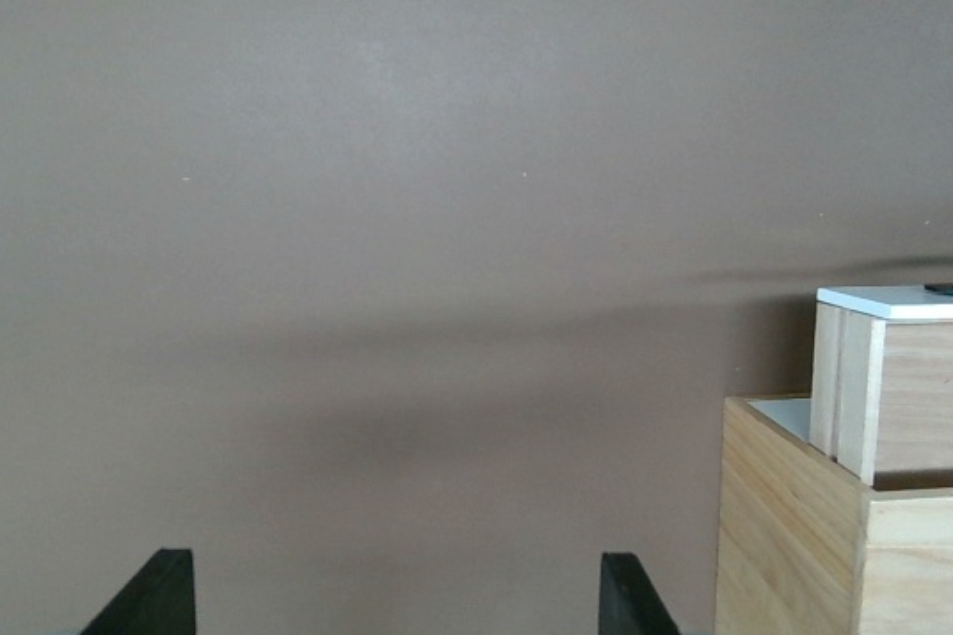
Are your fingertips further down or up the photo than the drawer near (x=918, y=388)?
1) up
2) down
2) down
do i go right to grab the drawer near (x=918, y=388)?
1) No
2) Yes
2) Yes
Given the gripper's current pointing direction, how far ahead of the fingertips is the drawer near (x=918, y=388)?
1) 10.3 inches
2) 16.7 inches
1) 10.3 inches
